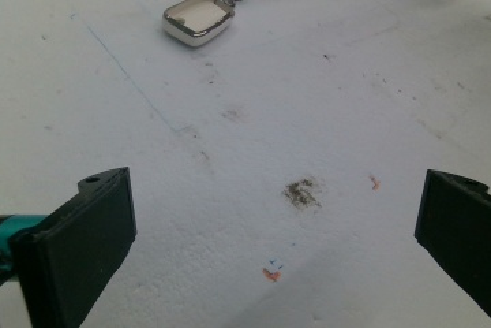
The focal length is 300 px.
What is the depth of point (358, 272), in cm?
16.2
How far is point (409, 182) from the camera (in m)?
0.208
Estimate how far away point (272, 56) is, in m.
0.262
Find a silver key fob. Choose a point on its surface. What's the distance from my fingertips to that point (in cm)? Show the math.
Where the fingertips would meet: at (271, 183), depth ≈ 11.4 cm
Silver key fob: at (195, 19), depth ≈ 25.2 cm
Ahead = object depth − fingertip depth = 25.2 − 11.4 = 13.8 cm
Right of the fingertips ≈ -5.2 cm
Down from the fingertips ≈ -13.1 cm
Straight-line distance = √(ahead² + right² + down²) = √(13.8² + (-5.2)² + (-13.1)²) = 19.7 cm
